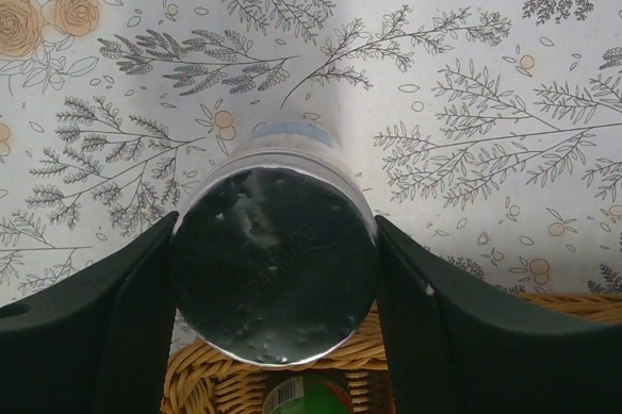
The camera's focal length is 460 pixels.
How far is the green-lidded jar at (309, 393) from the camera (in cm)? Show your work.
Real span ≈ 4.5 cm
Edge pixels: (267, 393), (347, 393)
Span in the image = 347 - 267 = 80 px
Depth = focal length × real span / span in the image = 460 × 4.5 / 80 = 25.9 cm
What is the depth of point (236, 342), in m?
0.123
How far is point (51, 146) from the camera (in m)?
0.276
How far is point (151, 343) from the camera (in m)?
0.106
